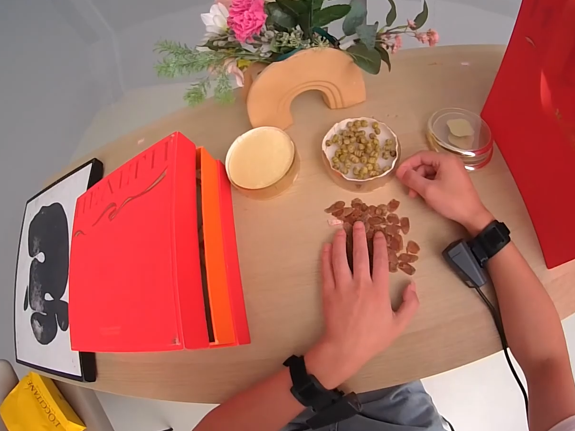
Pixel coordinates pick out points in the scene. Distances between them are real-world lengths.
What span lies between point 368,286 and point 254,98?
0.31 meters

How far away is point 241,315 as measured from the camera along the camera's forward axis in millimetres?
393

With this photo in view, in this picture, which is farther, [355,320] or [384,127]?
[384,127]

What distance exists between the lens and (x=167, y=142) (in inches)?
14.79

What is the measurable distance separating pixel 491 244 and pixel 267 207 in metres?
0.33

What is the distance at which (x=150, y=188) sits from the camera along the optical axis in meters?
0.36

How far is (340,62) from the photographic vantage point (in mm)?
395

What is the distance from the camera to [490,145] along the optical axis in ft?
1.26

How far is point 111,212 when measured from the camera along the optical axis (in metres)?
0.39

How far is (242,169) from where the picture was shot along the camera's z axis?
458 mm

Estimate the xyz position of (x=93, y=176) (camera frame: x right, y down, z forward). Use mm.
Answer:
(-450, -89, 563)

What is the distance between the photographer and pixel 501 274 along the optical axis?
0.966 ft

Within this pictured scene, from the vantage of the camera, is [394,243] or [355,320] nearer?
[355,320]

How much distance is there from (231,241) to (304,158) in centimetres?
18.1

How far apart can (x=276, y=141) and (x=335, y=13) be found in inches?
8.65

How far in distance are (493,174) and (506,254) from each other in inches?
6.98

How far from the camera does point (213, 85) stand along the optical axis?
0.37m

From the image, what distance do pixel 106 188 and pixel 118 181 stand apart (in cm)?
3.4

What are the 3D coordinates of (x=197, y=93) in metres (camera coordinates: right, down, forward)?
(-0.128, -0.172, 0.373)

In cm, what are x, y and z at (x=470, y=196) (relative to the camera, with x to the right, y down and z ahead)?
(24.1, -2.5, 33.0)
